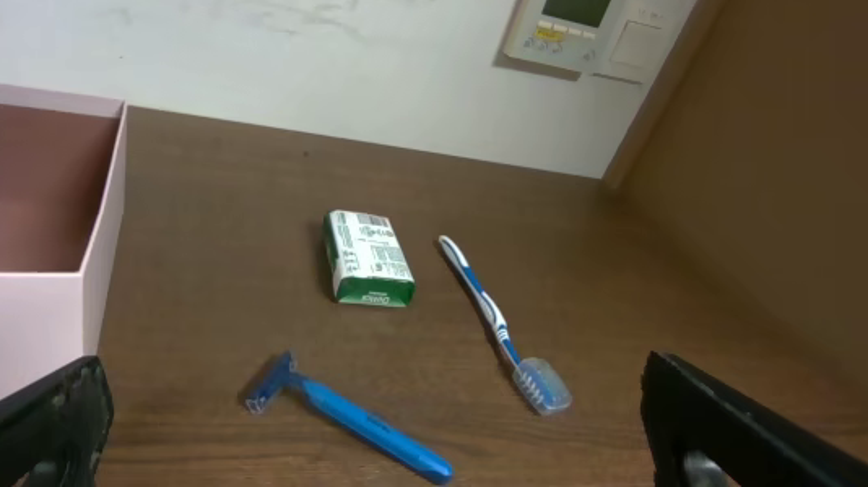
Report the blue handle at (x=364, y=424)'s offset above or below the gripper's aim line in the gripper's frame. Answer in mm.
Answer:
down: 160
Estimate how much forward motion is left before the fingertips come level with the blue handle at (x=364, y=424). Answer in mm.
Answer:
134
